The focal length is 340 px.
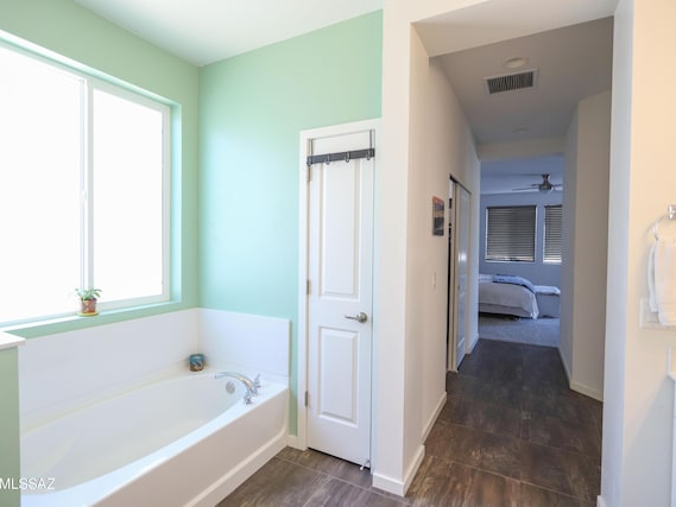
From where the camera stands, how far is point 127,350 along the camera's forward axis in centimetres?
234

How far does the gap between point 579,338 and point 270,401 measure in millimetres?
2985

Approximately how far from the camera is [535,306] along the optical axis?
261 inches

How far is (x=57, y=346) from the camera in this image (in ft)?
6.51

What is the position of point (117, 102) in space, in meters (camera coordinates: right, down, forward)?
(-1.57, -1.07, 2.41)

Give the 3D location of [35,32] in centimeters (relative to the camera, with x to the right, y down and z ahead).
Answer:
(-167, -121, 185)

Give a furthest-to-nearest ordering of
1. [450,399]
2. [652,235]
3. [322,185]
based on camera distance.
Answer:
[450,399] → [322,185] → [652,235]

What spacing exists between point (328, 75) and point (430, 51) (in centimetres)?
64

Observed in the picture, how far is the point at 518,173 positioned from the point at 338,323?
5346 millimetres

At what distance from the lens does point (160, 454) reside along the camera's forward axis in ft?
5.31

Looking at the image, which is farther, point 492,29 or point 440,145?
point 440,145

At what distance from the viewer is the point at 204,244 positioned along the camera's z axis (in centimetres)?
280

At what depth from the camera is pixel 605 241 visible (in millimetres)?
3183

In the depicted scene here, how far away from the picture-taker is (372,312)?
2120 millimetres

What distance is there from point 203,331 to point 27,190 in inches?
58.7

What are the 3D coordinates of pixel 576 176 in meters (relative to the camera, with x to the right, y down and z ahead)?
(2.30, -0.74, 3.35)

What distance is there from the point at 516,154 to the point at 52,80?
4.85 meters

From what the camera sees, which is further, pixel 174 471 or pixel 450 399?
pixel 450 399

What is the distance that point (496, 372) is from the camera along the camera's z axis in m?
3.83

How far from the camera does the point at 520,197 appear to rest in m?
8.12

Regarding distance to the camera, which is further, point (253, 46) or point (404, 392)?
point (253, 46)

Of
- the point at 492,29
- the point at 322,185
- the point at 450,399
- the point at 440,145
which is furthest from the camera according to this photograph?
the point at 450,399

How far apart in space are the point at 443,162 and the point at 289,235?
142 cm
